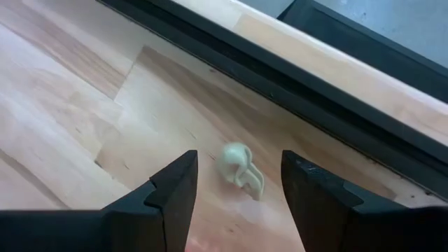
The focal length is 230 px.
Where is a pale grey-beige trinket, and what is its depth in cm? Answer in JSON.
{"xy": [238, 168], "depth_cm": 12.6}
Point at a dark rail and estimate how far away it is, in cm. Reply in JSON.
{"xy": [294, 70], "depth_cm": 11.1}
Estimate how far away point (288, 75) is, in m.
0.112
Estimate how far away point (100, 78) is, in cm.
15.7
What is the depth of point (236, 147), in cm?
13.0
